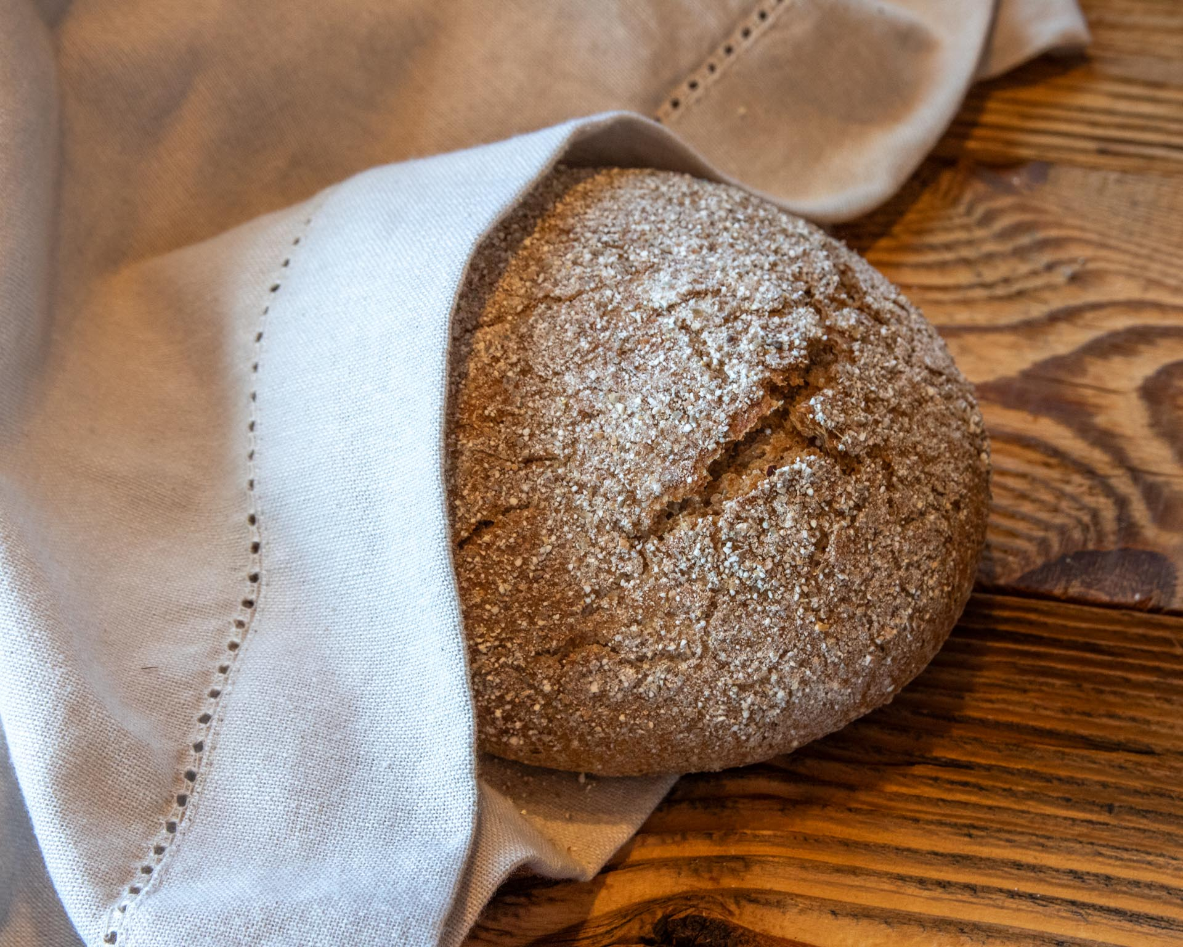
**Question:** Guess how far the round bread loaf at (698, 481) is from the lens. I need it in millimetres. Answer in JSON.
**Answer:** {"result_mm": 445}

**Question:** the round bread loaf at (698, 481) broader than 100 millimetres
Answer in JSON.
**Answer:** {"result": true}

